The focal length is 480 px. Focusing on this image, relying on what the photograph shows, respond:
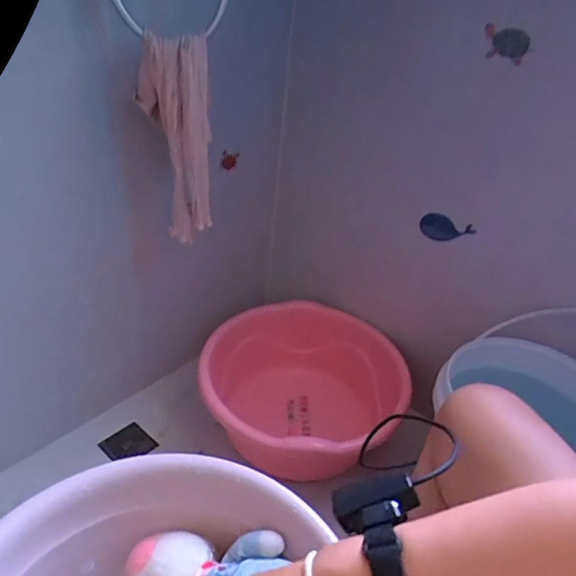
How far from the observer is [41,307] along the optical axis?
1.069 meters

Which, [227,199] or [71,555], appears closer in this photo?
[71,555]

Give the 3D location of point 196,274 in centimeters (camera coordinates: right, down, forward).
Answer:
(-27.0, -4.1, 142.7)

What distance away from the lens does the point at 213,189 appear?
1.179 m

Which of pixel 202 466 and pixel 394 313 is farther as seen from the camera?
pixel 394 313

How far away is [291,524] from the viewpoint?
53.8cm

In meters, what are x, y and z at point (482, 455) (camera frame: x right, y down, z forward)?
(0.226, 0.194, 0.562)

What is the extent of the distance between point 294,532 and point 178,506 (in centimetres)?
14.0

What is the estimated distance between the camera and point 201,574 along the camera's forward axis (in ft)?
1.714

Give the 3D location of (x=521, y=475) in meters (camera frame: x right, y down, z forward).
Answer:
(0.260, 0.209, 0.541)

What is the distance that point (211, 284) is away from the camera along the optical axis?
145.5cm

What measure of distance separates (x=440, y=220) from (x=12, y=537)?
0.891 m

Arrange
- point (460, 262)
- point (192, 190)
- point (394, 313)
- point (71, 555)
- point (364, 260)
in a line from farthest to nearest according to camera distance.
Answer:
point (394, 313) > point (364, 260) > point (460, 262) > point (192, 190) > point (71, 555)

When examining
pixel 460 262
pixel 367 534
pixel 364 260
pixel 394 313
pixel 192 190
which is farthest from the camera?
pixel 394 313

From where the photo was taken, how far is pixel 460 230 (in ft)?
3.340

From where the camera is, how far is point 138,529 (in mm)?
553

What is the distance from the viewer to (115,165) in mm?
923

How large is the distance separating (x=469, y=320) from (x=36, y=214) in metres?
1.045

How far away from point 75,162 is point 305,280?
0.722 m

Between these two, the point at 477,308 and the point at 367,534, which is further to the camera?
the point at 477,308

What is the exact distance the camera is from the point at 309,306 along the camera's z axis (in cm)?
124.2

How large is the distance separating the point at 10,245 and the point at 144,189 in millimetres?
290

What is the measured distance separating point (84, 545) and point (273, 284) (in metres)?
1.009
